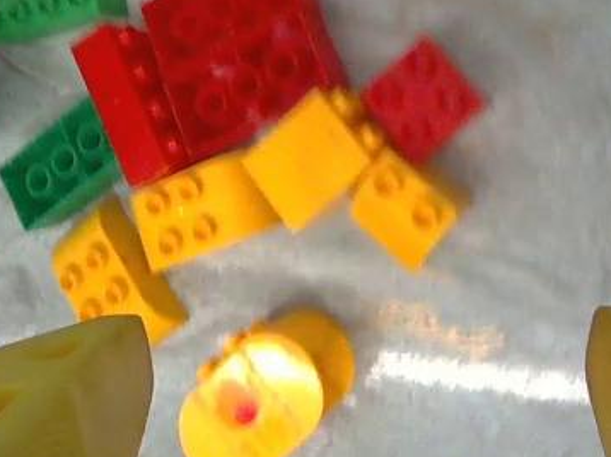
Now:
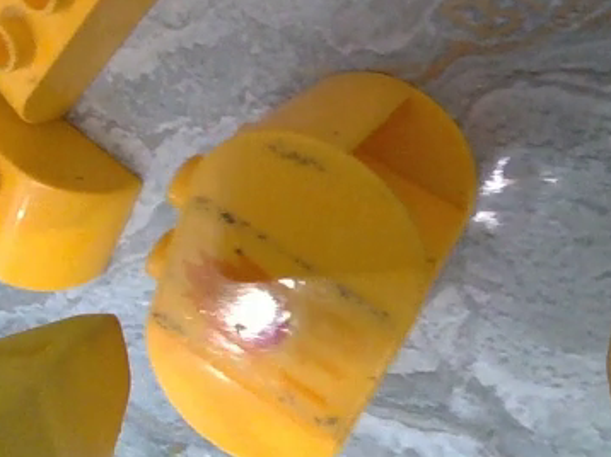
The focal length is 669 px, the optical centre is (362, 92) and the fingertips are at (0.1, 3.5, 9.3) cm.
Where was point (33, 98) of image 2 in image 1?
[166, 267]
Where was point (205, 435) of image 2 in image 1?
out of view
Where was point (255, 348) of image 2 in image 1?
[237, 425]
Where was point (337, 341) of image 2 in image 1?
[274, 431]
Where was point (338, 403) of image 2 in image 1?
out of view
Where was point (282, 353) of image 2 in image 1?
[248, 430]
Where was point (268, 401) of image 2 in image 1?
[233, 453]
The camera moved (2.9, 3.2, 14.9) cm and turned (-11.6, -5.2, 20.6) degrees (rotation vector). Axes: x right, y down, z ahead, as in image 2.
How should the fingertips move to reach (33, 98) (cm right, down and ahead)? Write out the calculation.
Match in image 1: (166, 267)
Lens distortion: small
Without the rotation = (166, 267) rotated by (11.6, 5.2, -20.6) degrees = (282, 172)
Parallax in x = 282 - 33 = 249 px
Pixels from centre = 282 - 362 = -80 px
Depth = (focal length * move right - pixels from centre * move ahead) / parallax = (669 * 2.9 - (-80) * 14.9) / 249 = (1940.1 - (-1192)) / 249 = 3132.1 / 249 = 12.6 cm
Right of the camera = (x - centre x) * depth / focal length = (33 - 362) * 12.6 / 669 = -6.2 cm
Down from the camera = (y - centre y) * depth / focal length = (98 - 92) * 12.6 / 669 = 0.1 cm
Offset = (right, down, depth) - fingertips = (-6.2, 0.1, 12.6) - (0.1, 3.5, 9.3) = (-6.3, -3.4, 3.3) cm
If I closed now, would that point be between the fingertips? no
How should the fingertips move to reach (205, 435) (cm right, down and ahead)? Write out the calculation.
Match in image 1: out of view, so can't triangulate
Depth ≈ 11.1 cm
Right of the camera = (x - centre x) * depth / focal length = (205 - 362) * 11.1 / 669 = -2.6 cm
Down from the camera = (y - centre y) * depth / focal length = (435 - 92) * 11.1 / 669 = 5.7 cm
Offset = (right, down, depth) - fingertips = (-2.6, 5.7, 11.1) - (0.1, 3.5, 9.3) = (-2.7, 2.2, 1.8) cm
If I closed now, would that point be between the fingertips? no
